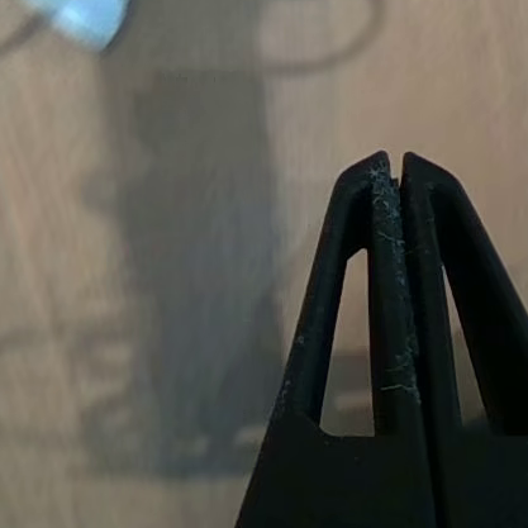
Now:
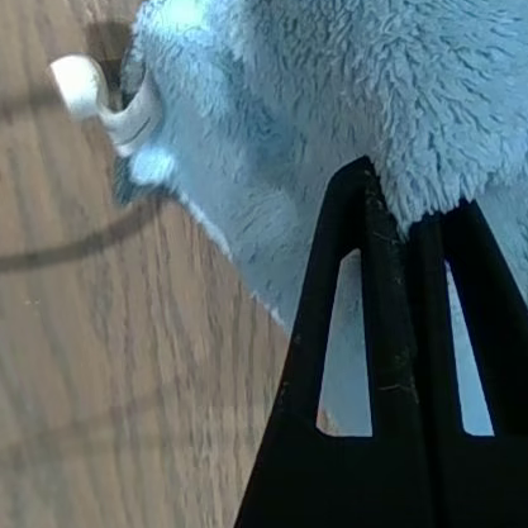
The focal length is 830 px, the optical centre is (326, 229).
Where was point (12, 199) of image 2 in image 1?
out of view
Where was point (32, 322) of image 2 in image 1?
out of view
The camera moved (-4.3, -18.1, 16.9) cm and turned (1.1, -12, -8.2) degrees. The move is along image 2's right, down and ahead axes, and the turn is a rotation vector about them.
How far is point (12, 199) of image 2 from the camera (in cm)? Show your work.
In image 1: out of view, so can't triangulate
Depth ~ 23.1 cm
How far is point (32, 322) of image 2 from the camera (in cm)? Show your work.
In image 1: out of view, so can't triangulate
Depth ~ 25.2 cm
